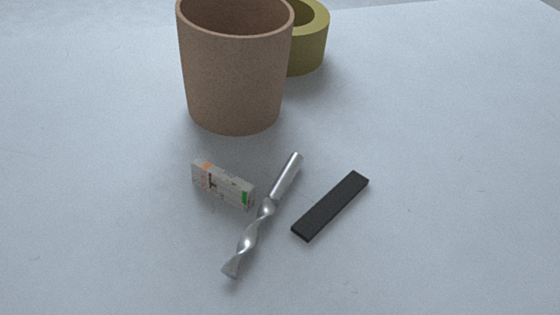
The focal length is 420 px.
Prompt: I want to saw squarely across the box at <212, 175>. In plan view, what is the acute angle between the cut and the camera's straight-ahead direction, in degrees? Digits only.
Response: 32

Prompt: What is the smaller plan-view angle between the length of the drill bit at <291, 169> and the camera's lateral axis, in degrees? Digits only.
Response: 67

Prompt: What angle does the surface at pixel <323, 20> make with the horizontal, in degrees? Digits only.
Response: 0

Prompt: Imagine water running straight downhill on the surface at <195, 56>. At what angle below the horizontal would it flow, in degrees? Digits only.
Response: 89

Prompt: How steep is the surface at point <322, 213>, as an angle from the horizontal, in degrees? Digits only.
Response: 0

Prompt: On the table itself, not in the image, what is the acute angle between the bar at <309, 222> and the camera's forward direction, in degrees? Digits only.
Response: 36

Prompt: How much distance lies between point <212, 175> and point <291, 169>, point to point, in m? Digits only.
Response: 0.06

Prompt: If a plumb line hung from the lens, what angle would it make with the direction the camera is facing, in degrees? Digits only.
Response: 46

